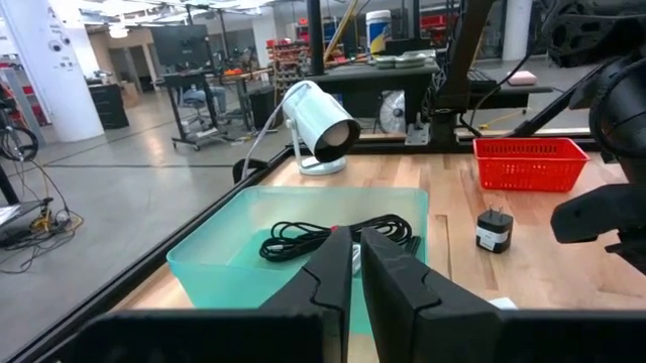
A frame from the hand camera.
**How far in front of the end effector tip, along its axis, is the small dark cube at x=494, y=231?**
10.5 inches

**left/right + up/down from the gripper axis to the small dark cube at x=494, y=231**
right by 7.8 inches, down by 5.4 inches

